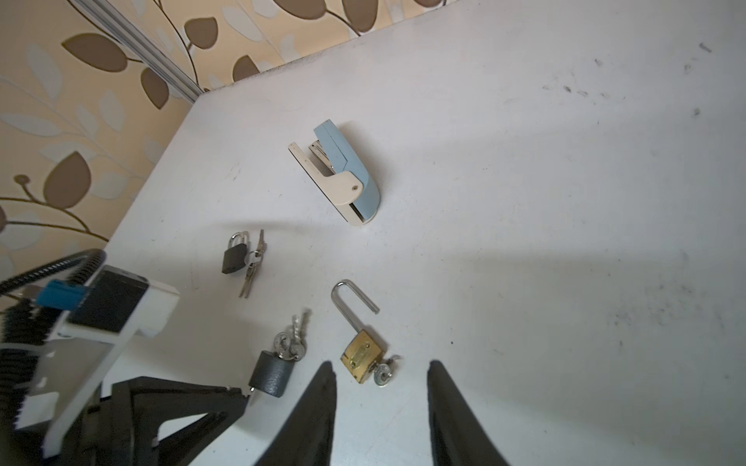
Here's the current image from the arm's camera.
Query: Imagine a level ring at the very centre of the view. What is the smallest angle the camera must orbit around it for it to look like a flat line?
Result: About 53°
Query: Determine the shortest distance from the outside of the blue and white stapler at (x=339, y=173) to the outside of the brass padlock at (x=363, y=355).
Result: About 53mm
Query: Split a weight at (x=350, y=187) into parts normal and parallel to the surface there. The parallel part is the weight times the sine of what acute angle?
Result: About 7°
